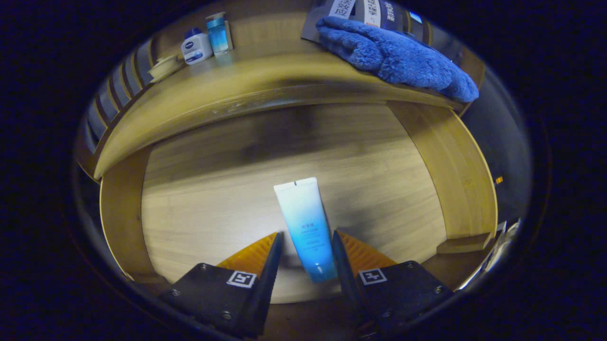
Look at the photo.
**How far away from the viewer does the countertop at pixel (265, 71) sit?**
8.6 cm

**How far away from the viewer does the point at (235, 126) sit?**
22.2 cm

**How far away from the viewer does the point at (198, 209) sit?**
16.8 cm

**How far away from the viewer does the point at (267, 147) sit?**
20.6 cm

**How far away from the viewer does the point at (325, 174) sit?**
19.3 cm

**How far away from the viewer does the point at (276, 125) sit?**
22.2 cm

